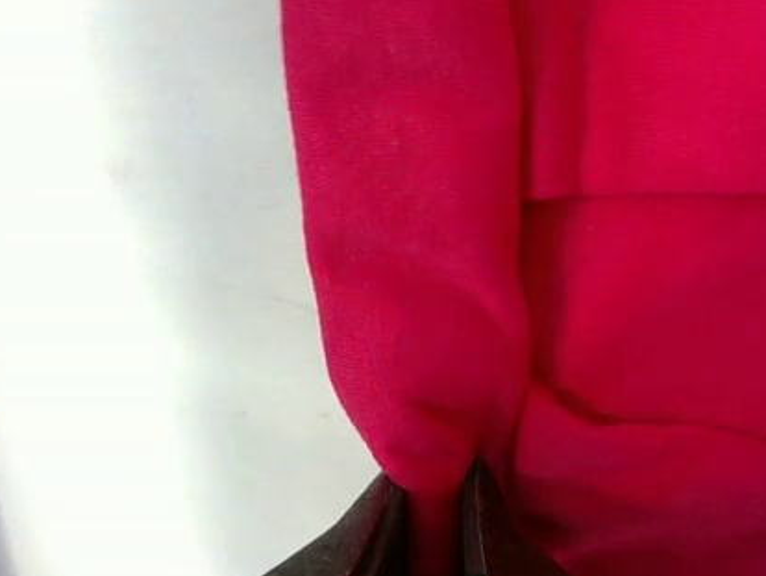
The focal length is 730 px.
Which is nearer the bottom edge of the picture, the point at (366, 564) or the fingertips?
the point at (366, 564)
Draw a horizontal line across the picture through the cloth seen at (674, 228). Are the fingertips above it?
no
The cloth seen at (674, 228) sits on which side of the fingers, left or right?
right
